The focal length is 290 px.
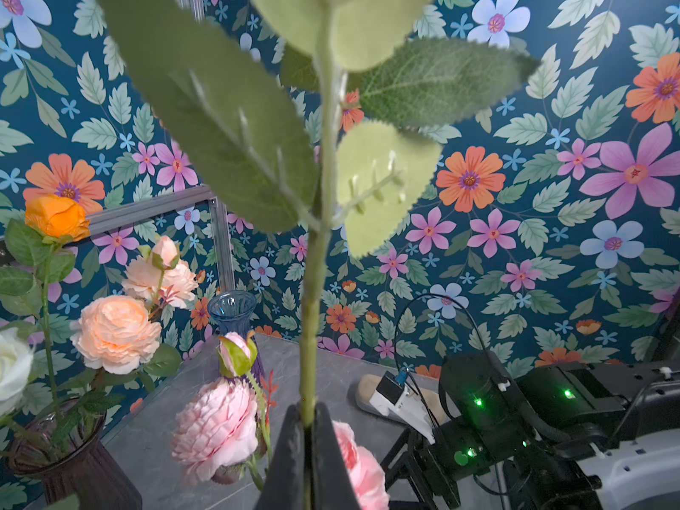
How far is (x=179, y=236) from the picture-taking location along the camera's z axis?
0.680 meters

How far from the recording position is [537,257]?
2.052 feet

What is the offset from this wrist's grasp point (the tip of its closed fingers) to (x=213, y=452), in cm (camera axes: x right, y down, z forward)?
(-7.6, 7.5, 9.3)

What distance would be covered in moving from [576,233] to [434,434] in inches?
18.30

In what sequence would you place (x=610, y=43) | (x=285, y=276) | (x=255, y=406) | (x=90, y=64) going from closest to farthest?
1. (x=255, y=406)
2. (x=90, y=64)
3. (x=610, y=43)
4. (x=285, y=276)

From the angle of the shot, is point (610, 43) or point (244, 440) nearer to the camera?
point (244, 440)

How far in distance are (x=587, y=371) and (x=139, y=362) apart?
19.36 inches

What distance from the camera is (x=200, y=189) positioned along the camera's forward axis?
2.304ft

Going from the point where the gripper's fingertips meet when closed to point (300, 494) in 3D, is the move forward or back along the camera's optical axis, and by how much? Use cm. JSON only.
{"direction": "back", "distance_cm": 3.5}

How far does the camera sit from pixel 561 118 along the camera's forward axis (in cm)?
53.7

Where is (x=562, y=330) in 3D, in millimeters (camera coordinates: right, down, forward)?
(471, 153, 663)

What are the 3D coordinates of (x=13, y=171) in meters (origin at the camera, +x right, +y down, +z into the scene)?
(-0.477, -0.115, 0.367)

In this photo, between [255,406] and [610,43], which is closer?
[255,406]

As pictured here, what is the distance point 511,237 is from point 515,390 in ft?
1.227

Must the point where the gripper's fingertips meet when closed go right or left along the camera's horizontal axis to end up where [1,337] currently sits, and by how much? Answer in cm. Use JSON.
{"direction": "left", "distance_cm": 19.0}

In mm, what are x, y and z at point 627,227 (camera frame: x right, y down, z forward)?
(508, -46, 569)

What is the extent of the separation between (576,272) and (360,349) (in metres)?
0.515

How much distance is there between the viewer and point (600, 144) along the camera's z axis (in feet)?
1.760

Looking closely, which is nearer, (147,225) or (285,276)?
(147,225)

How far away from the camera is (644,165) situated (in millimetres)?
533

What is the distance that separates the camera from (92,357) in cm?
23.1

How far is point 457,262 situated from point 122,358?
0.636 metres

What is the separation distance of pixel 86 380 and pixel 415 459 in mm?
383

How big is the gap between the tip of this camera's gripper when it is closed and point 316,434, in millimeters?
19

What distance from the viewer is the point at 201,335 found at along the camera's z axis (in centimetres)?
79.6

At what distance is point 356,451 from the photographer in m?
0.227

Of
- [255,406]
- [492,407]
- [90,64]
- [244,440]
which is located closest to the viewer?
[244,440]
